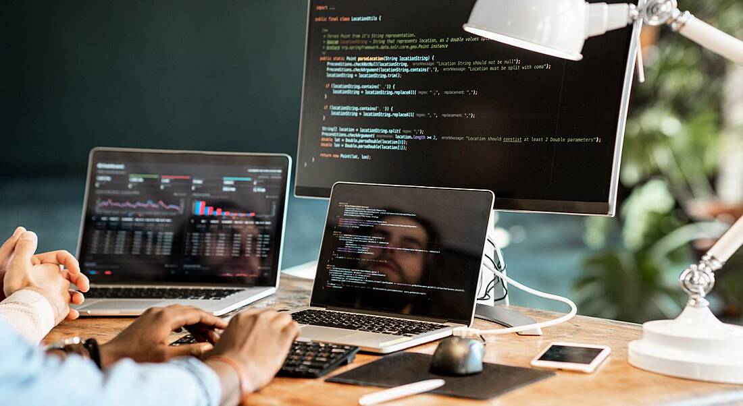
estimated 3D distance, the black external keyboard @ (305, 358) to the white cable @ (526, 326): 41 centimetres
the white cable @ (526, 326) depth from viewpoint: 181 centimetres
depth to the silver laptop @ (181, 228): 222 centimetres
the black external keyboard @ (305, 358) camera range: 158 centimetres
